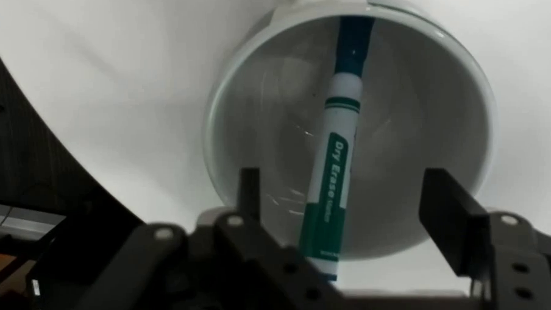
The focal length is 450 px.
Between the marker at (x=333, y=172) and the white round table at (x=108, y=88), which is further from where the shot was taken?
white round table
How far from the camera would you say the cup at (x=486, y=105) is? [inches] No need to be exact.
7
What depth would a depth sensor at the camera report for the spot at (x=302, y=278)? [inches] No need to be exact.
4
i need the depth for the spot at (x=91, y=117)
[inches] No need to be exact.
12
Tell me how far into the scene the spot at (x=431, y=129) sits, measured from the camera. [inches] No need to be exact.
9
Let me know how far beyond the spot at (x=159, y=229) the spot at (x=370, y=225) sits along the viewing direction. [inches] No need to be exact.
5
How much distance separates the camera from the spot at (x=40, y=4)? [inches] No need to be exact.
10
Tell me the distance from the viewpoint to the spot at (x=511, y=219). [inches] No need to be exact.
5
